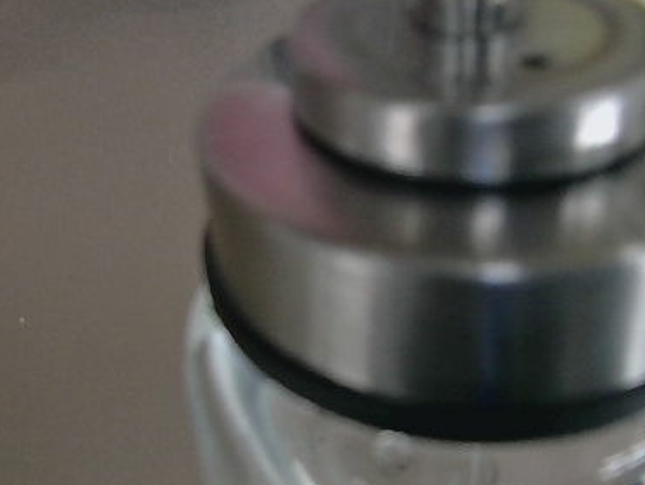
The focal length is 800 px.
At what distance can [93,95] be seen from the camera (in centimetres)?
25.1

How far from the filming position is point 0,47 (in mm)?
231

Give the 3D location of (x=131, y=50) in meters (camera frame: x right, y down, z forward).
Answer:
(-0.059, -0.059, 0.250)

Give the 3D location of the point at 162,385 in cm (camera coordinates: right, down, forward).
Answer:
(-6.3, 5.7, 31.9)

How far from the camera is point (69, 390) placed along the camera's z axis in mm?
296

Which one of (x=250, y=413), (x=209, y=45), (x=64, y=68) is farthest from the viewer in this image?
(x=250, y=413)

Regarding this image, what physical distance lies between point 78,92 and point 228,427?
13.1cm

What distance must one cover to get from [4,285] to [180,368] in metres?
0.08

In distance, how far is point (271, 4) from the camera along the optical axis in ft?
0.88

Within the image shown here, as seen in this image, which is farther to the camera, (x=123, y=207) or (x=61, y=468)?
(x=61, y=468)

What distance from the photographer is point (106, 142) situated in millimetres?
260

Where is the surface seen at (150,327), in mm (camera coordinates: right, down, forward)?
(-64, 32, 303)

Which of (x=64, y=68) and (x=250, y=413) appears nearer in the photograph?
(x=64, y=68)

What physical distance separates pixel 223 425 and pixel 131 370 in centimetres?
4.1

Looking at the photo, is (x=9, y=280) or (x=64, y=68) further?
(x=9, y=280)

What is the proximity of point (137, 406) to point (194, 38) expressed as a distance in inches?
5.72

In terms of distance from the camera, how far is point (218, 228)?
1.024 feet

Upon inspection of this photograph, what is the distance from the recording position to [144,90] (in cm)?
25.8

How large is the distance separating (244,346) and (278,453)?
0.168 ft

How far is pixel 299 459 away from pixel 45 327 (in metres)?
0.10

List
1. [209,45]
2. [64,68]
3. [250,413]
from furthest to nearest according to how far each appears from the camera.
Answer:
[250,413], [209,45], [64,68]

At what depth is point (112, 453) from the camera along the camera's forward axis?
0.32 metres

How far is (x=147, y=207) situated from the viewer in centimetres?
27.8
